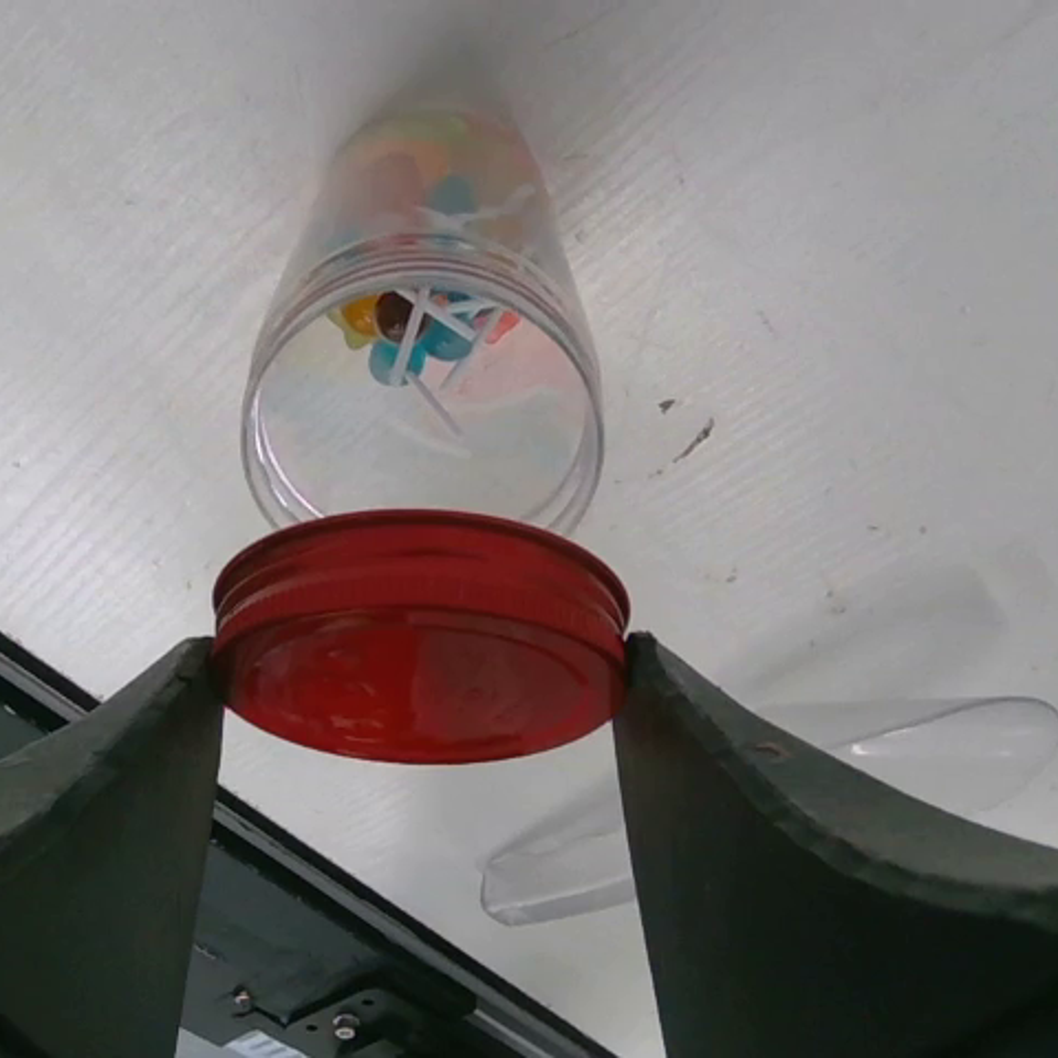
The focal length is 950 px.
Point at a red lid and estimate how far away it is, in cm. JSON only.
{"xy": [419, 627], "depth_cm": 12.3}
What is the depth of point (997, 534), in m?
0.311
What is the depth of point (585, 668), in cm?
13.0
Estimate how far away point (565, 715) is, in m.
0.142
